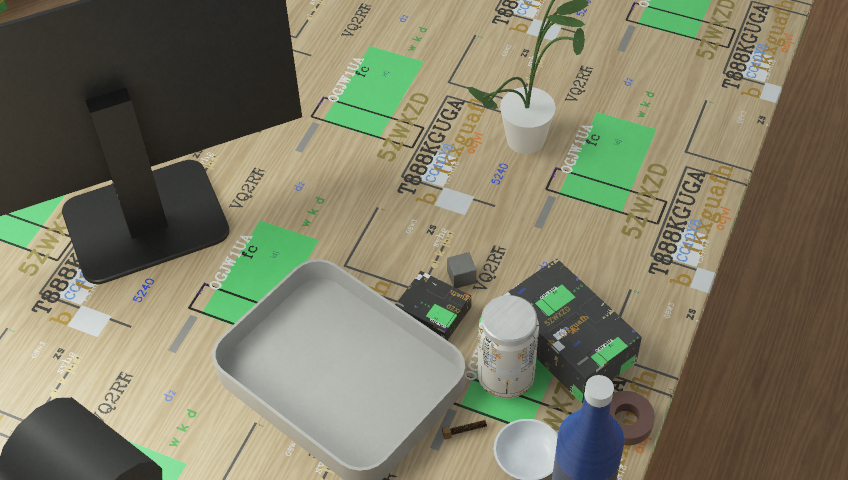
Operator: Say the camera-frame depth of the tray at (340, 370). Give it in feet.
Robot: 6 feet
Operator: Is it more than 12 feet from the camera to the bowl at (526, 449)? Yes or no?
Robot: no
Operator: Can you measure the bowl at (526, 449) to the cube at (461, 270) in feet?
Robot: 1 foot
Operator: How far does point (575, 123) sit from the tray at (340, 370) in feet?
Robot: 2 feet
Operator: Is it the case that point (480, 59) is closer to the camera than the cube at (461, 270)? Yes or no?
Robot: no
